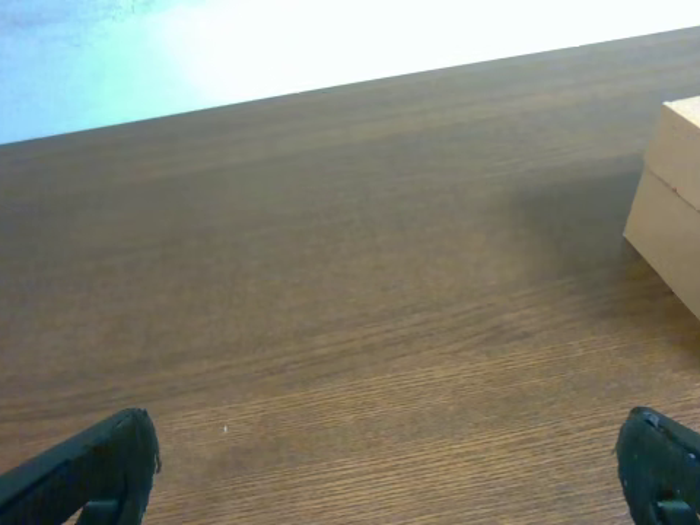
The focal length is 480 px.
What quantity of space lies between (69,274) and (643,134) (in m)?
0.50

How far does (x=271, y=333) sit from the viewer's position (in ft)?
1.02

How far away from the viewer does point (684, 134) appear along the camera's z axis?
239 mm

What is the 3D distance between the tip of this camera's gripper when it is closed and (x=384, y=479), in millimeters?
152

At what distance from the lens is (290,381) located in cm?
28.0

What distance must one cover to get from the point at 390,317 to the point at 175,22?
430mm

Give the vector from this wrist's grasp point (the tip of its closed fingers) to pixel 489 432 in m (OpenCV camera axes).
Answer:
(0.063, 0.053, 0.141)

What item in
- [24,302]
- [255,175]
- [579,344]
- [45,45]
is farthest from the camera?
[45,45]

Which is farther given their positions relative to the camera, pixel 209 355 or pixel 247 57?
pixel 247 57

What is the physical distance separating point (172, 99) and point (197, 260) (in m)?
0.30

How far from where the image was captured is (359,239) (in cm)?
36.4

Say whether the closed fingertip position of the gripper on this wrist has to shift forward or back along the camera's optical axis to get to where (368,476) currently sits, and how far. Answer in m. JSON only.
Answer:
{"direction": "forward", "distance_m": 0.137}

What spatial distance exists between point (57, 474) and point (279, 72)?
22.36 inches

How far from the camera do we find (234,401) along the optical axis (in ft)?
0.91

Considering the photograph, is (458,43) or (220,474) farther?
(458,43)

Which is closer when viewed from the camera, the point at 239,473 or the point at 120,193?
the point at 239,473

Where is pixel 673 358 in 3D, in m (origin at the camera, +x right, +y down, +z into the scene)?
(0.178, 0.053, 0.245)

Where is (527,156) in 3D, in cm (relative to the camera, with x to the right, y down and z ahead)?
(15.8, -9.4, 41.0)

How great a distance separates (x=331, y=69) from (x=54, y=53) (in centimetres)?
30.1

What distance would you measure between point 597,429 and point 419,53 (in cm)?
48.6

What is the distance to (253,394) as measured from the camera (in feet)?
0.91

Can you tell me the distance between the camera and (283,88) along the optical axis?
0.59 meters

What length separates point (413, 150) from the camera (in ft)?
1.46

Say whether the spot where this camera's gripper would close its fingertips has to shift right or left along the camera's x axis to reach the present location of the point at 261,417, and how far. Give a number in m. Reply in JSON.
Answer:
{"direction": "left", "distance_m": 0.056}

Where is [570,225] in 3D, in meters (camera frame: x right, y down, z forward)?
(0.163, -0.027, 0.335)

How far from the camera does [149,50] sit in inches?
21.58

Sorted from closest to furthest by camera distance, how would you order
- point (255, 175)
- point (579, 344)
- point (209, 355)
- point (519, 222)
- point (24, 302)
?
point (579, 344) → point (209, 355) → point (519, 222) → point (24, 302) → point (255, 175)
